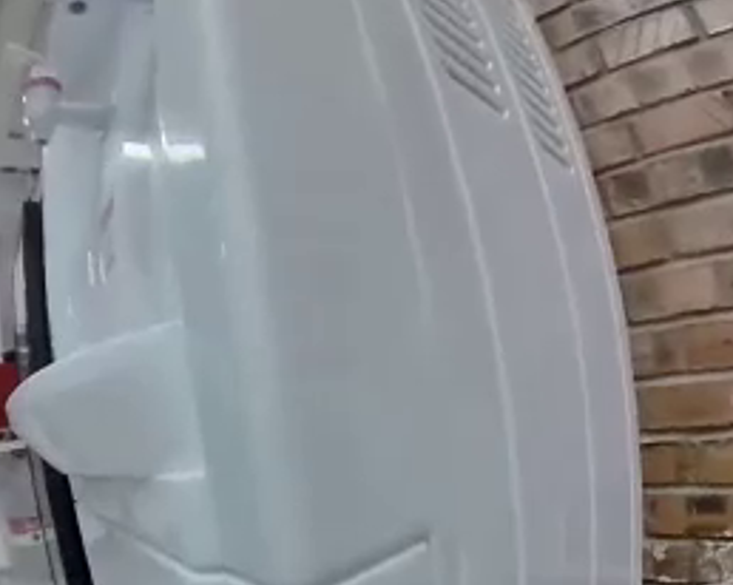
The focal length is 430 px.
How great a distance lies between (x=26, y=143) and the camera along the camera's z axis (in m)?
2.876

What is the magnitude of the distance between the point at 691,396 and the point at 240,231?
50.6 centimetres

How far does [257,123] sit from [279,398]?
0.185ft

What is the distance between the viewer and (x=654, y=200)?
18.14 inches

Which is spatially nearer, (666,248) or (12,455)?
(666,248)

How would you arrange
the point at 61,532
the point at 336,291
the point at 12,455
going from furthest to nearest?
the point at 12,455
the point at 61,532
the point at 336,291

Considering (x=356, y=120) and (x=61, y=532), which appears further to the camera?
(x=61, y=532)

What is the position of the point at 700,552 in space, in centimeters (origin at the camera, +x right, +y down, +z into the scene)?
(38.7, 25.2, 36.1)

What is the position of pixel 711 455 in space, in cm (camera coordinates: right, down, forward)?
(37.7, 14.3, 38.1)

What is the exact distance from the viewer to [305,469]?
8.6cm

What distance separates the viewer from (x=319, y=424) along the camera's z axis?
0.274 ft

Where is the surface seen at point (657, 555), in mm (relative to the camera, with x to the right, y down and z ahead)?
(353, 273, 391)

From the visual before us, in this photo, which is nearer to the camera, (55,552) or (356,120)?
(356,120)

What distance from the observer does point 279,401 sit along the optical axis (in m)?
0.082

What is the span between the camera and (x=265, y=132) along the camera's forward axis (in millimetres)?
91

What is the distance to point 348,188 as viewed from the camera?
0.102m

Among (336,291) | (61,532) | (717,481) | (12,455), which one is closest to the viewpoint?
(336,291)

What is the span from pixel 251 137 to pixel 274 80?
0.017 meters

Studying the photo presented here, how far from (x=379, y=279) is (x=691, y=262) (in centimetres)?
47.6

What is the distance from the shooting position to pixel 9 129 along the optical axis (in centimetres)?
271.1

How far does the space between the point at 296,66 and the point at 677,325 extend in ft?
1.589

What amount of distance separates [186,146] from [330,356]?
0.057m

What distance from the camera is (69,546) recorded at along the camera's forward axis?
0.688 m
